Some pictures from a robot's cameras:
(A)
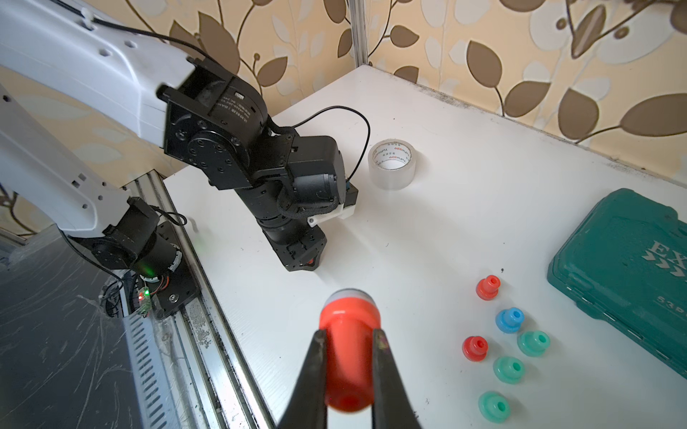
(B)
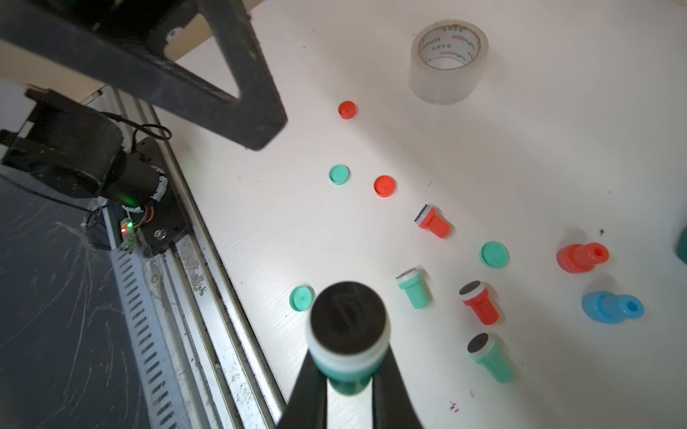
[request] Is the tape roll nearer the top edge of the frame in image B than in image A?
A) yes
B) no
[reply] A) yes
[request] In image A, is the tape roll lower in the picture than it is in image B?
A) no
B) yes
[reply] B) yes
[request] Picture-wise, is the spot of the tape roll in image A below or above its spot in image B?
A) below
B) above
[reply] A) below
